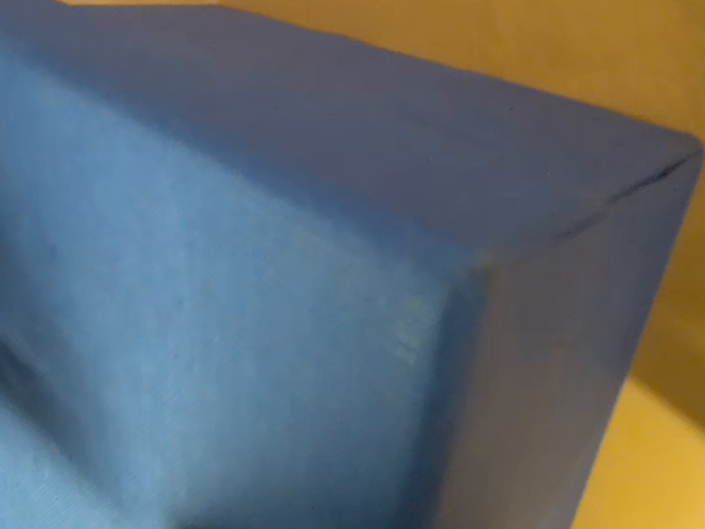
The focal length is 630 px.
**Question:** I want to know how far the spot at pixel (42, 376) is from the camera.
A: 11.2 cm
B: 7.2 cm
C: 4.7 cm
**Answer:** A

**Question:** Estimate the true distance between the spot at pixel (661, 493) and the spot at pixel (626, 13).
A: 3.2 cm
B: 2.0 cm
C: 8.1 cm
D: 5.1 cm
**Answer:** C

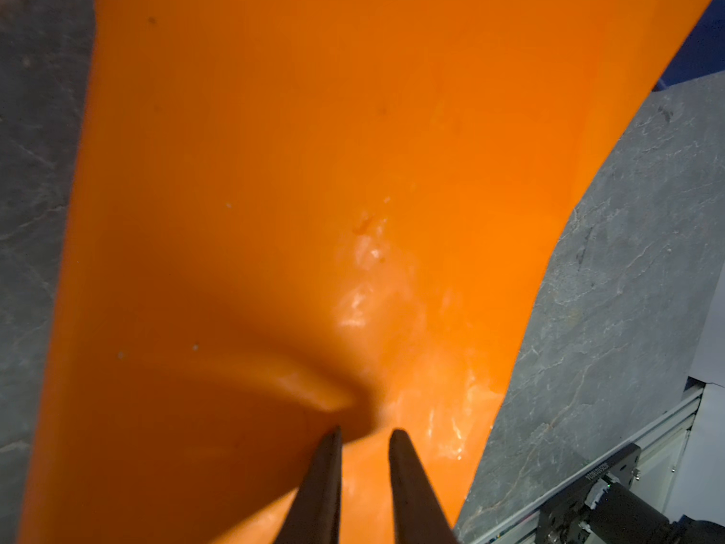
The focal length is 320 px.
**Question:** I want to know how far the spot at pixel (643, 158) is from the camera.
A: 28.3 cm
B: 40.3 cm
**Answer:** A

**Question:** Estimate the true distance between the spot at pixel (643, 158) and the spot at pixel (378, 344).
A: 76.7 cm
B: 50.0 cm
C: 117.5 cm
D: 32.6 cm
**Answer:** D

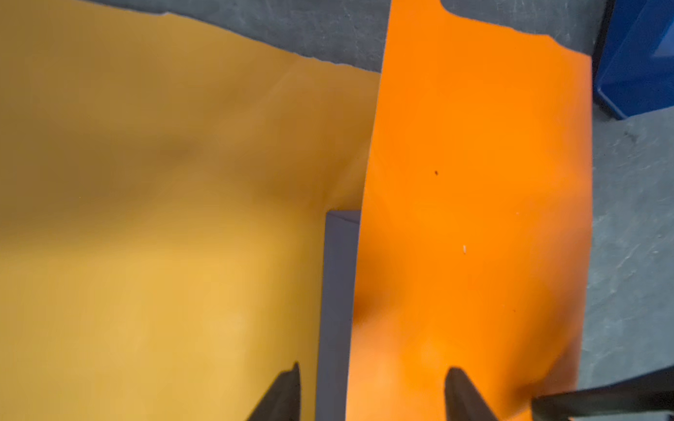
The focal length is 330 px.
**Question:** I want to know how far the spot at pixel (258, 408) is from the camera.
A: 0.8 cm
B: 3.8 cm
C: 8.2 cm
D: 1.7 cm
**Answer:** C

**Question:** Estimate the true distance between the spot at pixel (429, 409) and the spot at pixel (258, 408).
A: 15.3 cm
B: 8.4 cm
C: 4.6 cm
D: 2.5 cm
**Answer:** B

